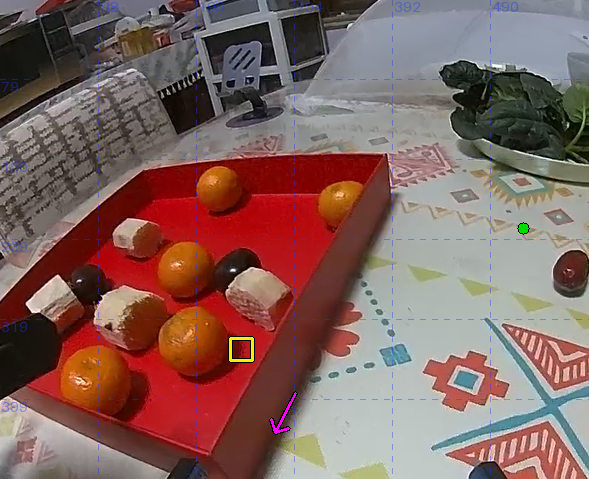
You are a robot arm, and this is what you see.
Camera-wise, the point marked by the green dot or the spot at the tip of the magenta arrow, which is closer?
The spot at the tip of the magenta arrow
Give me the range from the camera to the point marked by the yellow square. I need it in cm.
20.7 cm
